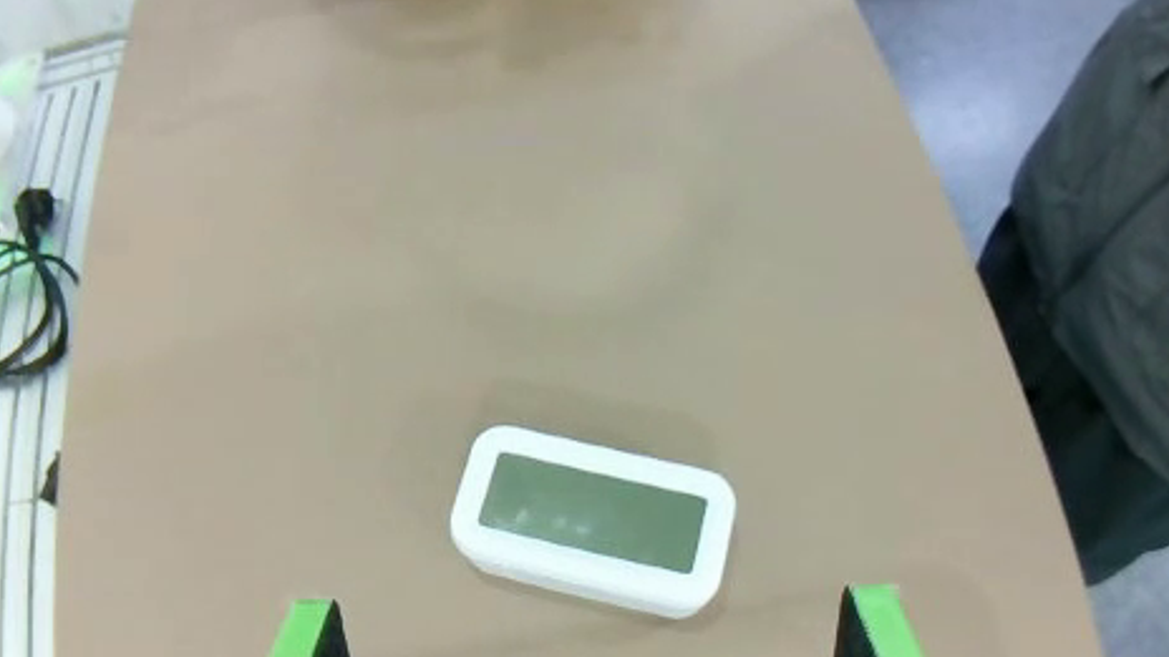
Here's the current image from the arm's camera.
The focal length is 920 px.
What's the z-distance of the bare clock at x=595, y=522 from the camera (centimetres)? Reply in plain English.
From where the picture was taken, the bare clock at x=595, y=522 is about 44.3 centimetres away.
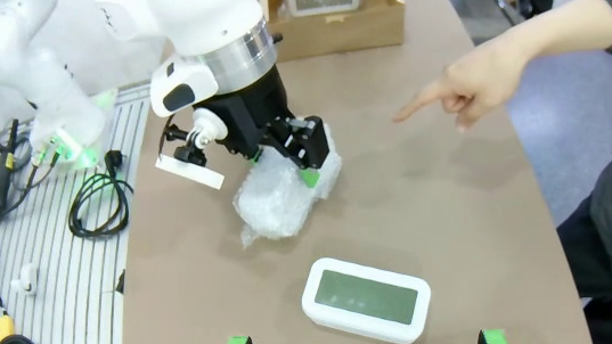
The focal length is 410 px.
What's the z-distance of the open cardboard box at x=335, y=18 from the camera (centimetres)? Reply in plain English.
From where the picture was taken, the open cardboard box at x=335, y=18 is about 62.5 centimetres away.
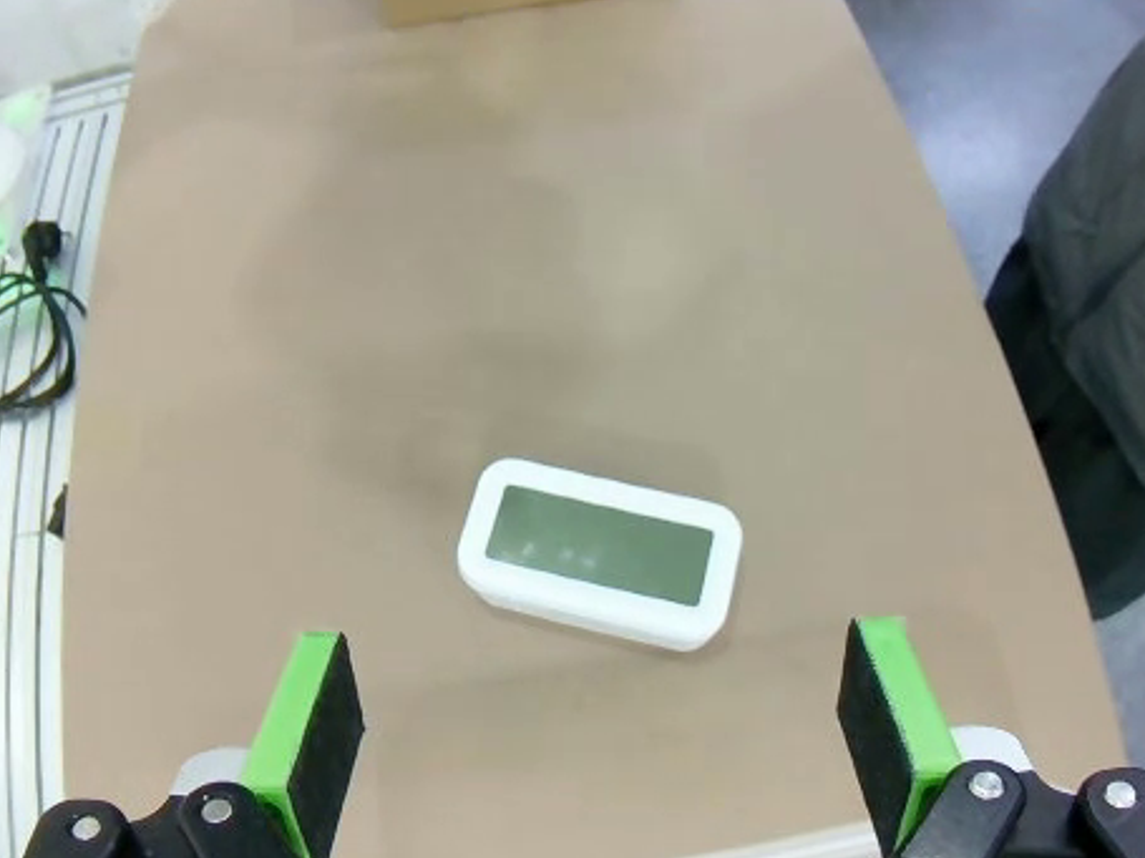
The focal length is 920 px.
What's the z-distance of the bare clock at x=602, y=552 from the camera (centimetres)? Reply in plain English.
From where the picture was taken, the bare clock at x=602, y=552 is about 44.3 centimetres away.
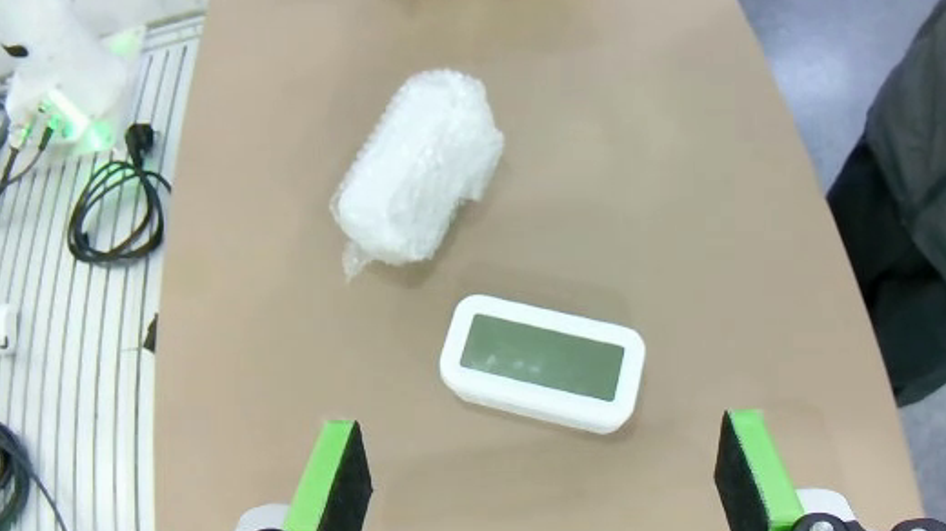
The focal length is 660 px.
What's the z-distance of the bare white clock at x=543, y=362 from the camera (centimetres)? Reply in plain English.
From where the picture was taken, the bare white clock at x=543, y=362 is about 44.4 centimetres away.
